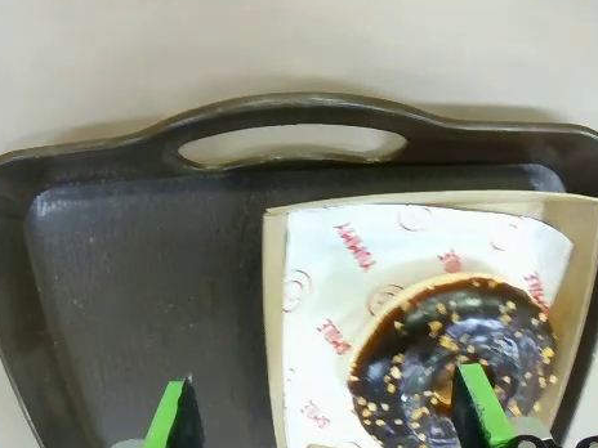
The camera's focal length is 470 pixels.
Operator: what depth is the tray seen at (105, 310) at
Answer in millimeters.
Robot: 205 mm
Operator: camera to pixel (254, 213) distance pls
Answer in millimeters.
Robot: 192 mm
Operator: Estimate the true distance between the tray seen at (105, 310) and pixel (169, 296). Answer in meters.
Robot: 0.03 m
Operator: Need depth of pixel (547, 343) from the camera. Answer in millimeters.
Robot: 170 mm
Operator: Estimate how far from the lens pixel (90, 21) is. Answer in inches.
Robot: 7 in
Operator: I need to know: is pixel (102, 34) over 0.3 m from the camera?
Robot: Nope
